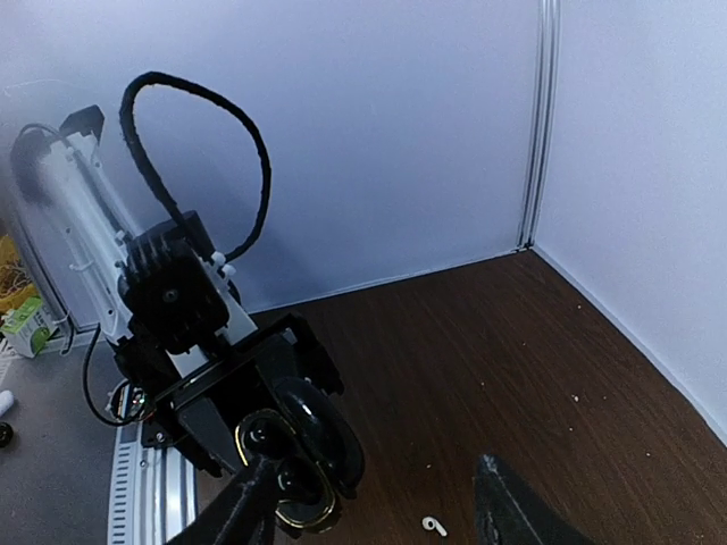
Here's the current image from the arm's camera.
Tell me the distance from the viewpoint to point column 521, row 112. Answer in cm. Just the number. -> 67.9
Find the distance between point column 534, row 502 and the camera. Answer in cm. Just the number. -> 6.4
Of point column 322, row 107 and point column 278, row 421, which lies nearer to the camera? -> point column 278, row 421
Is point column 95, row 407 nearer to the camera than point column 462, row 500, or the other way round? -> point column 462, row 500
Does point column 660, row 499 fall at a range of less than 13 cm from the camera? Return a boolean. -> false
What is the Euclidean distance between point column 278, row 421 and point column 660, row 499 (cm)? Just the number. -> 49.9
